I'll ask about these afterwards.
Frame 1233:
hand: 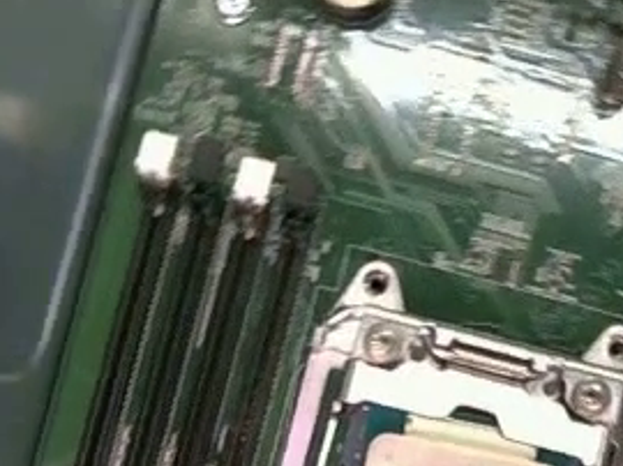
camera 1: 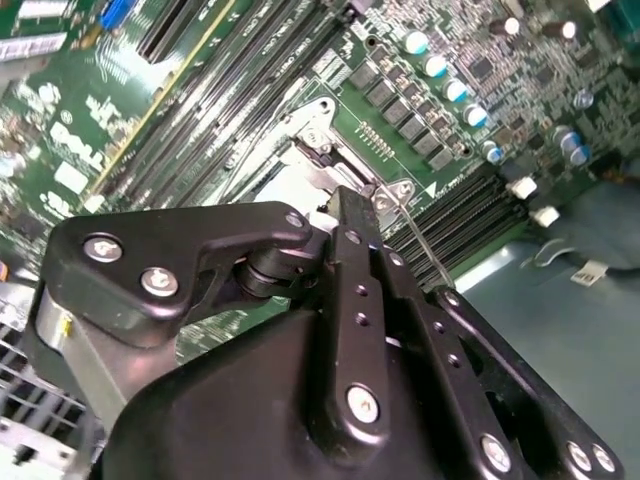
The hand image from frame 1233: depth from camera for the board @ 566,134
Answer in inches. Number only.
8.2
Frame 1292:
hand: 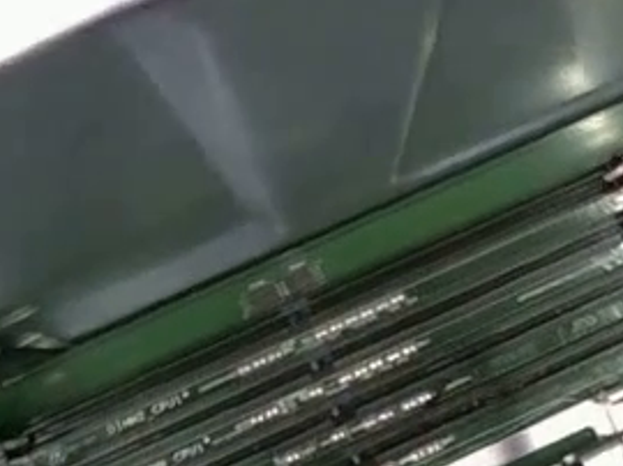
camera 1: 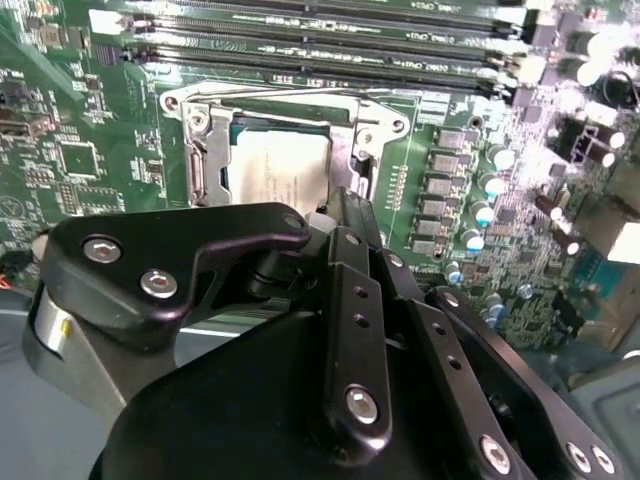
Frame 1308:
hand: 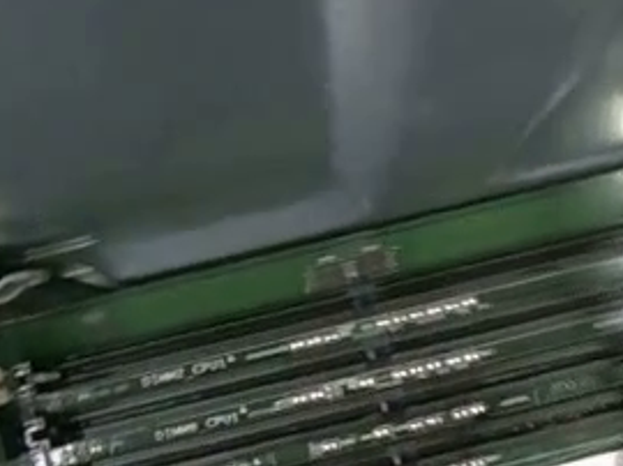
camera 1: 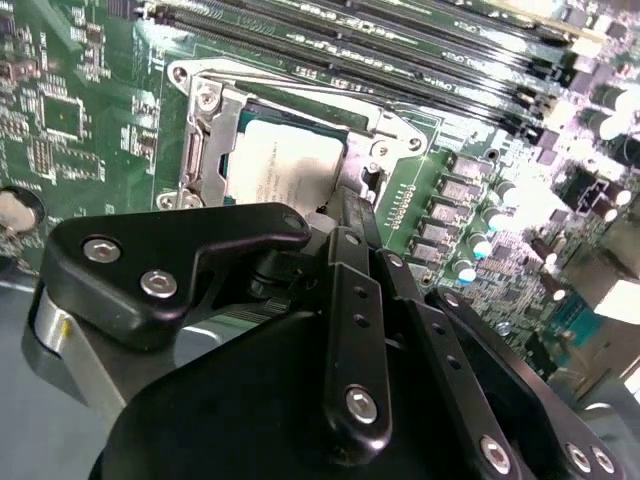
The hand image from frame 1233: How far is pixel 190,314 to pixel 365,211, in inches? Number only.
1.8
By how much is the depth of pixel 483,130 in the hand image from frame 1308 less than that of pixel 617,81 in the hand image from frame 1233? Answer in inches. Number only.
3.2
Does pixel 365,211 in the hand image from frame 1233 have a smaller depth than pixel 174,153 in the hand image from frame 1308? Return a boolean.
False
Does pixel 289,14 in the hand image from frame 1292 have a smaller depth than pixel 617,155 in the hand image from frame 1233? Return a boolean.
True
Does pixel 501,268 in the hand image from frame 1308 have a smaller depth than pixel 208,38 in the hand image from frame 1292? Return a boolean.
False
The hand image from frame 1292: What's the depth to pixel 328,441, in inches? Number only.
7.2
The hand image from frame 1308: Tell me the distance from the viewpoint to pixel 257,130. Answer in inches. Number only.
4.2
